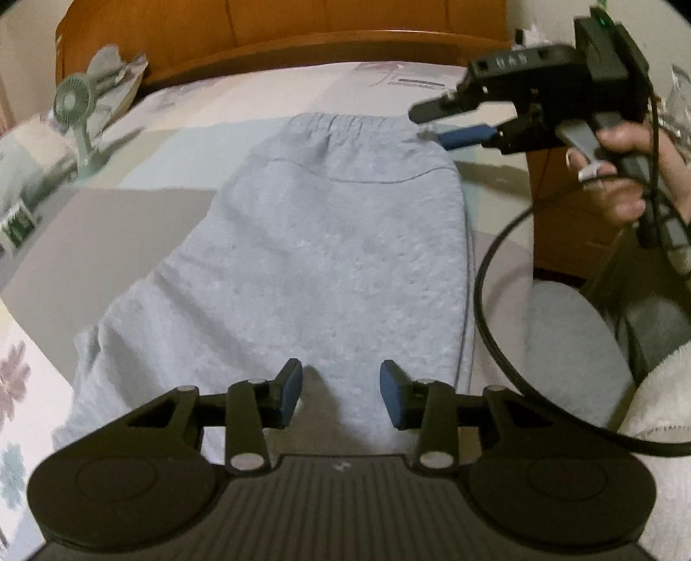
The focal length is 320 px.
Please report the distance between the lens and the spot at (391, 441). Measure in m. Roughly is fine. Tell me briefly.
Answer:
From the lens, the spot at (391, 441) is about 0.14m away.
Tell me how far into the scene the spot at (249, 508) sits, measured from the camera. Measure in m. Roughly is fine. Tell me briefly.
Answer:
From the viewpoint of this photo, the spot at (249, 508) is 0.05m away.
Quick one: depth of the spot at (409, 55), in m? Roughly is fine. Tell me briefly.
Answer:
Along the camera's viewing axis, the spot at (409, 55) is 0.51m out.
